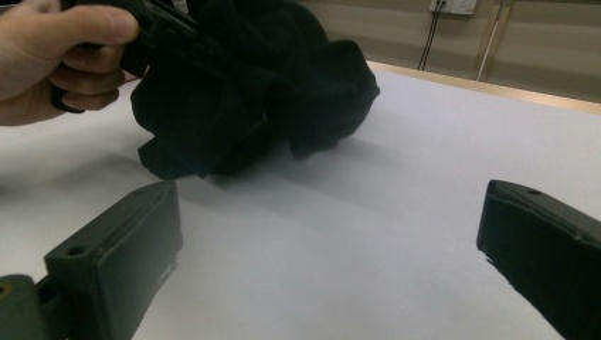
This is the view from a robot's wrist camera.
[request] What is the distance between the camera and the spot at <257, 282> (metres)?
[reply] about 0.170 m
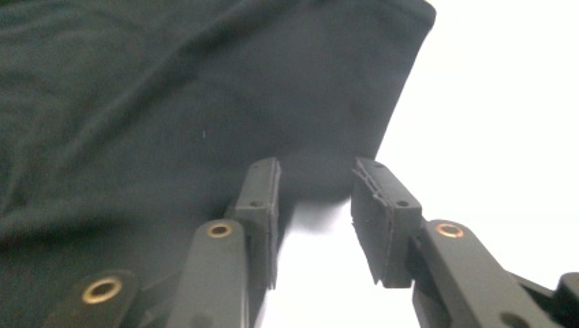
[request] What is the distance between the camera and the spot at <444, 258> (metres)?
[reply] about 0.059 m
